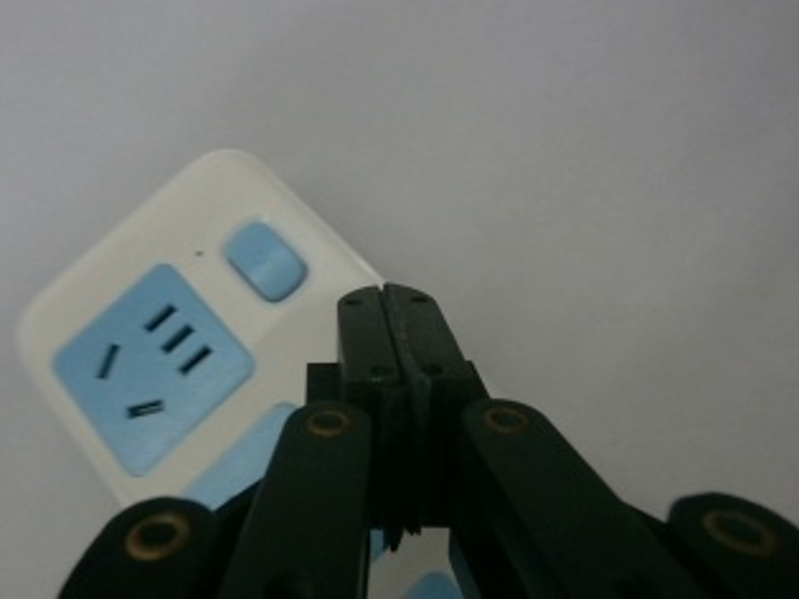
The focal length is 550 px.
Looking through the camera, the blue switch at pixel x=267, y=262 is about 4.7 inches away.
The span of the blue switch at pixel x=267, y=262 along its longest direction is 0.7 inches.
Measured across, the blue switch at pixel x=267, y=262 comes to 0.5 inches.
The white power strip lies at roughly 4.7 inches from the camera.
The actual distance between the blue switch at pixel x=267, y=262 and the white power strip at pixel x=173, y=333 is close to 1.0 inches.
